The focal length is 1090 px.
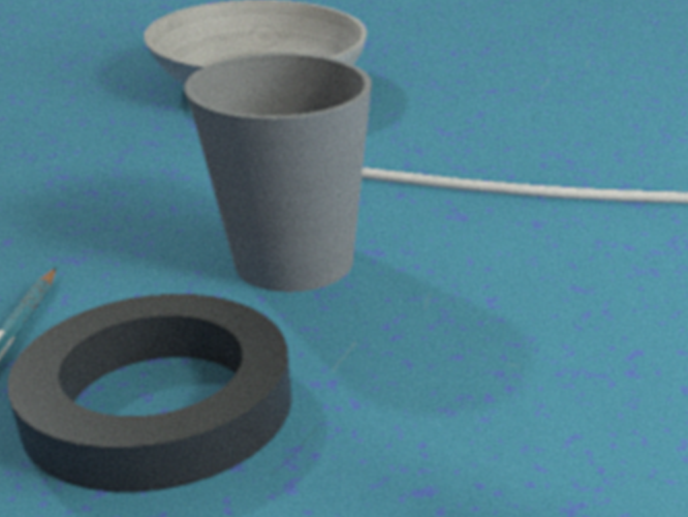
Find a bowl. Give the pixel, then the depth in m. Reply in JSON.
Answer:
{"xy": [251, 34], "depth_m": 0.893}

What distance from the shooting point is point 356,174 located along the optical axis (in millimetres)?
573

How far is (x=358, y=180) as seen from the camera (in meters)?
0.579

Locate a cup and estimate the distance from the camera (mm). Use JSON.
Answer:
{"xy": [284, 162], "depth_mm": 542}

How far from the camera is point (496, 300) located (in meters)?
0.573

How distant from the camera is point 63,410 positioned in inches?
18.50
